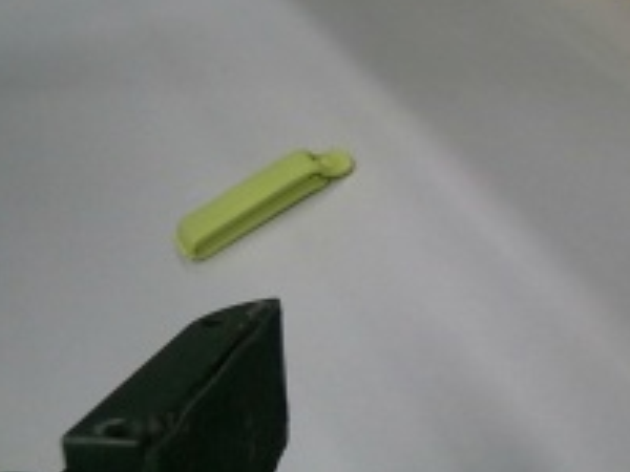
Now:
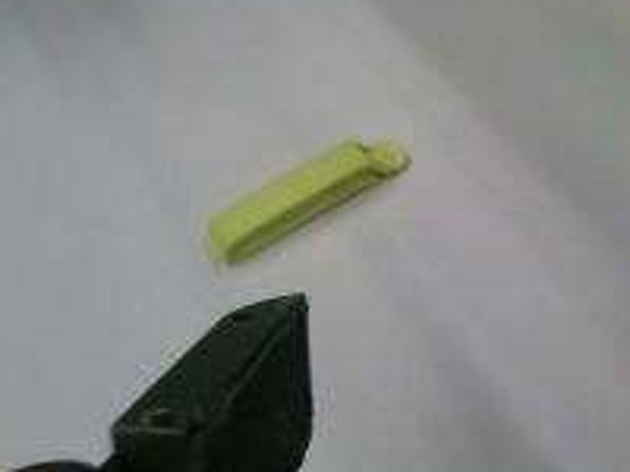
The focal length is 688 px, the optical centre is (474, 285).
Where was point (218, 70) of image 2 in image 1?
[185, 96]
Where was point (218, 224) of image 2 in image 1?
[186, 226]
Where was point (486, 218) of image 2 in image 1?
[424, 211]
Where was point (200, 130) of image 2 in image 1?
[169, 149]
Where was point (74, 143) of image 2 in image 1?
[56, 166]
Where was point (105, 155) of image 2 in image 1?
[84, 175]
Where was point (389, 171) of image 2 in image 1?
[336, 175]
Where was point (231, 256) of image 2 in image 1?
[197, 254]
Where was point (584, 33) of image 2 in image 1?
[513, 45]
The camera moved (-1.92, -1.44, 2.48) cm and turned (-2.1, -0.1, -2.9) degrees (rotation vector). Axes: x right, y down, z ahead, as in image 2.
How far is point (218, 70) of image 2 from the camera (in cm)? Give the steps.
Same point in image 1: (185, 96)
Lens distortion: small
Corrected for the turn = (185, 96) rotated by (2.1, 0.1, 2.9) degrees = (194, 54)
Shift in x = 194 - 218 = -24 px
Pixels from centre = 194 - 474 = -280 px
Depth = (focal length × move right - pixels from centre × move ahead) / shift = (688 × (-1.92) - (-280) × 2.48) / (-24) = (-1320.96 - (-694.4)) / (-24) = -626.56 / (-24) = 26.1 cm
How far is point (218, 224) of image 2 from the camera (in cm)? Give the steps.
Same point in image 1: (186, 226)
Lens distortion: small
Corrected for the turn = (186, 226) rotated by (2.1, 0.1, 2.9) degrees = (190, 186)
Shift in y = 186 - 224 = -38 px
Pixels from centre = 186 - 285 = -99 px
Depth = (focal length × move down - pixels from centre × move ahead) / shift = (688 × (-1.44) - (-99) × 2.48) / (-38) = (-990.72 - (-245.52)) / (-38) = -745.2 / (-38) = 19.6 cm
